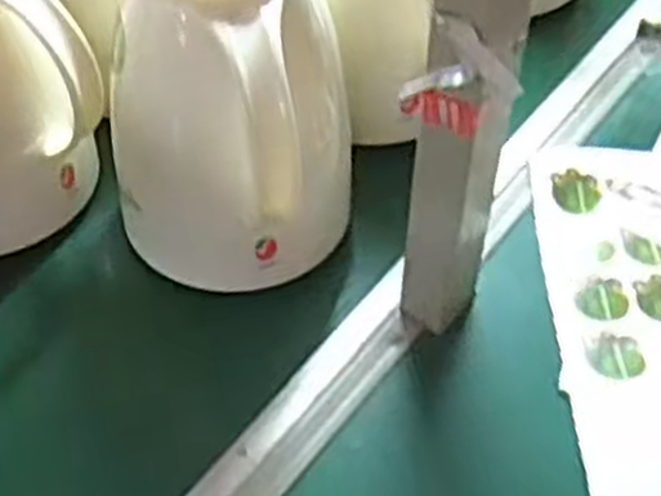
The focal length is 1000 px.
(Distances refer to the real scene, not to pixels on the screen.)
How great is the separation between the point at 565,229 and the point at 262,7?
271 millimetres

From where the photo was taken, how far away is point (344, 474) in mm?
545

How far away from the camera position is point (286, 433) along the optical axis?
0.552 meters

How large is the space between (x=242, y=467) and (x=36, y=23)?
262 millimetres

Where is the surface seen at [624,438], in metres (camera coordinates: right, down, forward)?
(0.156, 0.102, 0.562)

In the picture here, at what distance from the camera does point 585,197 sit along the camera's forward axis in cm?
67.7

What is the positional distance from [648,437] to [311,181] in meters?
0.230

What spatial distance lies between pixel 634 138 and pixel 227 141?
0.310 meters

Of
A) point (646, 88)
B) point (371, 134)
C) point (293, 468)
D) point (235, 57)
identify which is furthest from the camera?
point (646, 88)

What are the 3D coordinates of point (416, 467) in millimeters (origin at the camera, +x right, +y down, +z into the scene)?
(46, 118, 555)

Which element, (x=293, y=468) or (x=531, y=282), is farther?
(x=531, y=282)

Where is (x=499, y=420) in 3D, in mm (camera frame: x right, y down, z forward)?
(93, 95, 576)

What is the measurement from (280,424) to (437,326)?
0.113 metres

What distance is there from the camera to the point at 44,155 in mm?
594

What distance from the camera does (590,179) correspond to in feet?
2.251

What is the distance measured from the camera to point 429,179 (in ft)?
1.698

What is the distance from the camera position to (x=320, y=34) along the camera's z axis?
56.0 cm

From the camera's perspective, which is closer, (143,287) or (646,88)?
(143,287)

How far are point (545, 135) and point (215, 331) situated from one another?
0.873 feet

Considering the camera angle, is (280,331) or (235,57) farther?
(280,331)

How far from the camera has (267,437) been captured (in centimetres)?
55.0

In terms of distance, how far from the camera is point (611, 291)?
0.632 meters

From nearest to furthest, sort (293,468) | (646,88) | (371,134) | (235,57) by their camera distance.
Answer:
(235,57), (293,468), (371,134), (646,88)
